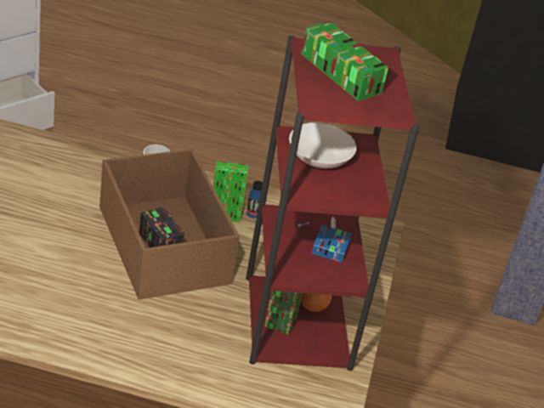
Prompt: the box near (x=344, y=60) vs the bottle near (x=254, y=199), which is further away
Response: bottle

Prompt: what is distance of the point at (x=449, y=382) to the camera
Answer in centimeters. Just the number.
Response: 385

Prompt: If I drew a straight line from the point at (x=184, y=158) to the box near (x=344, y=60), how long would it be? Answer in centimeters. Just the number.
Response: 89

Prompt: How long would a straight line from the bottle near (x=254, y=199) to the point at (x=449, y=382) be? Answer in centimeters. Just the number.
Response: 101

Prompt: Estimate the true distance between the point at (x=113, y=218) and the point at (x=272, y=361). Answer in centimeters. Just the number.
Response: 61

